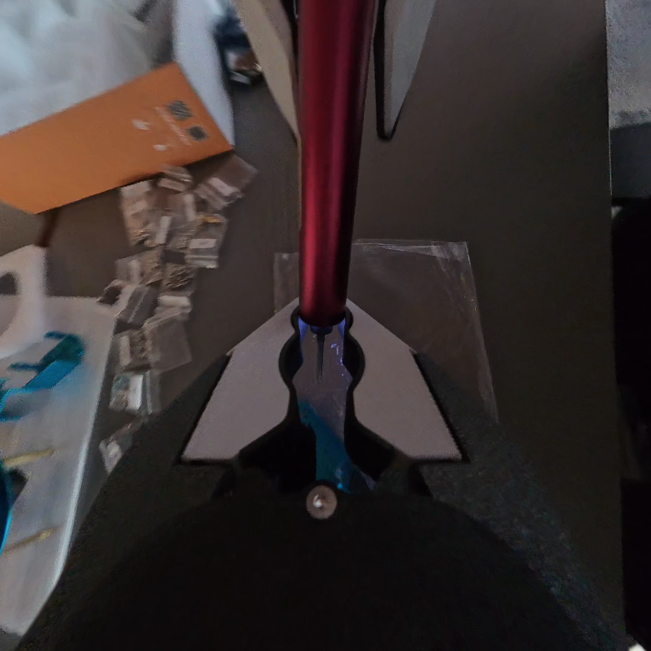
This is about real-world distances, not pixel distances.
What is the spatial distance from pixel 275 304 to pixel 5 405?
32.2 cm

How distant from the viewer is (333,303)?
0.11 metres

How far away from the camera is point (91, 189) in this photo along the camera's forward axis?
32.5cm

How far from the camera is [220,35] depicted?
30.1 cm

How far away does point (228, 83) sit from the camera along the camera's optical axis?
32.0 cm

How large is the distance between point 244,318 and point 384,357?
0.643 ft

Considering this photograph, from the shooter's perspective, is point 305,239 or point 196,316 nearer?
point 305,239

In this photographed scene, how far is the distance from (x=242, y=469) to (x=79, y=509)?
0.33m

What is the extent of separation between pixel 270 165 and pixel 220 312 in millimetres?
164

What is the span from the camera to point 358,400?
3.04 inches

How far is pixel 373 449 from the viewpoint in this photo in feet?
0.23

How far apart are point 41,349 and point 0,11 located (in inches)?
16.89

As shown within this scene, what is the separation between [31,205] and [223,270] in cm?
28.2

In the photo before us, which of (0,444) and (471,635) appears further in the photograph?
(0,444)

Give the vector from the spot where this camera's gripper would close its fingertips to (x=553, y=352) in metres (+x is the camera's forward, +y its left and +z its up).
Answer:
(0.051, -0.170, -0.034)

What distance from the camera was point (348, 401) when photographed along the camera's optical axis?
3.03 inches

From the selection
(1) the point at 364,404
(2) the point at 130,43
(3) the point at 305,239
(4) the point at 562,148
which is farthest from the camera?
(2) the point at 130,43

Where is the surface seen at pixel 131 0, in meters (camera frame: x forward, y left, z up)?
(0.286, 0.203, 0.341)

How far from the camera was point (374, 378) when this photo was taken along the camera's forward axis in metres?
0.08

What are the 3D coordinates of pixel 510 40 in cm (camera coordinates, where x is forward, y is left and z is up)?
(25.7, -17.4, 26.8)

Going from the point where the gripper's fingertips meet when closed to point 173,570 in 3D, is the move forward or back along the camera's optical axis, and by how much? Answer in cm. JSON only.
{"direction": "back", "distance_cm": 11.0}

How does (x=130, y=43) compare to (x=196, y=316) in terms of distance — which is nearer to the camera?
(x=196, y=316)

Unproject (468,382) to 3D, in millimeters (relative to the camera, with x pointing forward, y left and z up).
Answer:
(211, -111, -44)

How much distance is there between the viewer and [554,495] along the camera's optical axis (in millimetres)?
188

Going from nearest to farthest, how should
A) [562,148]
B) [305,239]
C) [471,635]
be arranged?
[471,635], [305,239], [562,148]

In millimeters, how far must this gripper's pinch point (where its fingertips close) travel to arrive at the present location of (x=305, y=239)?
58

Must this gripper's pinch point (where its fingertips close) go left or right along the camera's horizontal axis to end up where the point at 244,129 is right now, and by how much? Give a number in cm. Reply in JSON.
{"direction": "left", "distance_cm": 9.1}
